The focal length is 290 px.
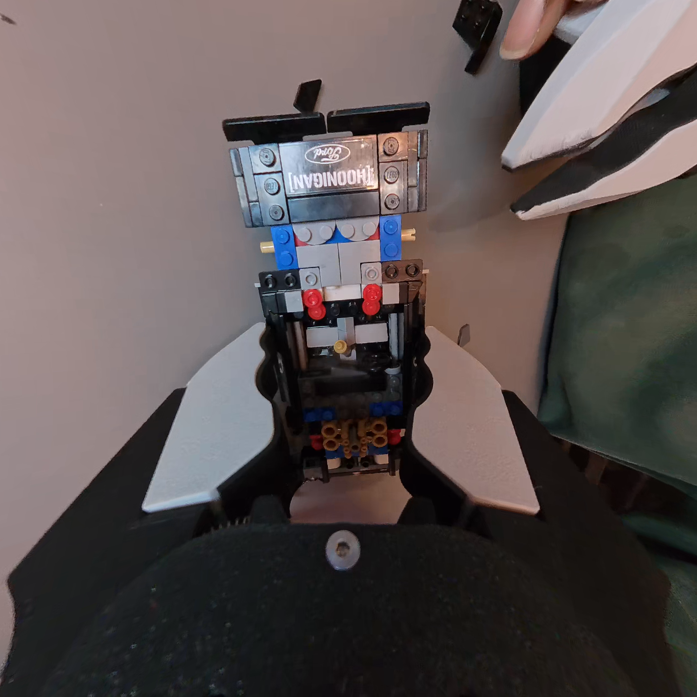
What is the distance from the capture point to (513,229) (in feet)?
0.800

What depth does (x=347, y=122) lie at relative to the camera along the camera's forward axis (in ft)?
0.316

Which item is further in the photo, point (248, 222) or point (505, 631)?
point (248, 222)

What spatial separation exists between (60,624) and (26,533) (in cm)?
11.1

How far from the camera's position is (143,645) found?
39 mm

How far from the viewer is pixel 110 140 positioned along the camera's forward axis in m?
0.096

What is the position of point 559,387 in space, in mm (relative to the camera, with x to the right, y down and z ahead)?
(251, 46, 348)

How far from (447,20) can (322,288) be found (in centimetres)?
16.5

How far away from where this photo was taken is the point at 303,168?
0.098 m

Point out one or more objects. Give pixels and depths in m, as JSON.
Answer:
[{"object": "grey table", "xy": [113, 226], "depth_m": 0.102}, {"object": "partly built Lego car", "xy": [341, 286], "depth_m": 0.117}]

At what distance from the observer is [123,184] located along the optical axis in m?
0.101

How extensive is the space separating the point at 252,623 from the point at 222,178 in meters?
0.136

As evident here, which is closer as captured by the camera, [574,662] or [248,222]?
[574,662]

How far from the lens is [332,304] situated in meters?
0.120

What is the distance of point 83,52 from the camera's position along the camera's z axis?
0.287 feet

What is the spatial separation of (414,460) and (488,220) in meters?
0.215

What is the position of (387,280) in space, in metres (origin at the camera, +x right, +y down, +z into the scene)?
(0.015, -0.027, 0.114)

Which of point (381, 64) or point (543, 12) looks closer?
point (543, 12)
